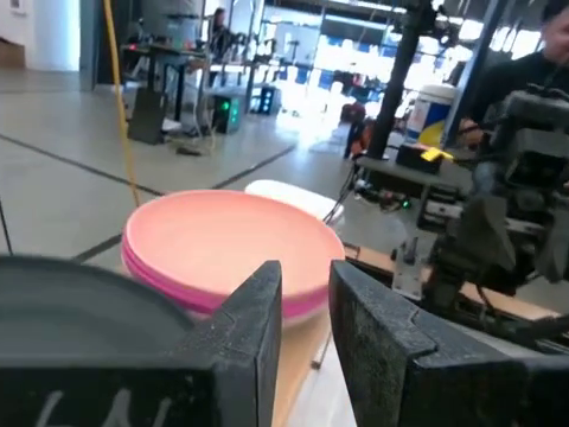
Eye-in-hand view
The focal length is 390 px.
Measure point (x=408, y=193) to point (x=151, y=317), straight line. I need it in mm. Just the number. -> 817
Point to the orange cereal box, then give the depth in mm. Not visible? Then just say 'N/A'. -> N/A
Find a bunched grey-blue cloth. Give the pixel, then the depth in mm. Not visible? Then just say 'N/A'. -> N/A
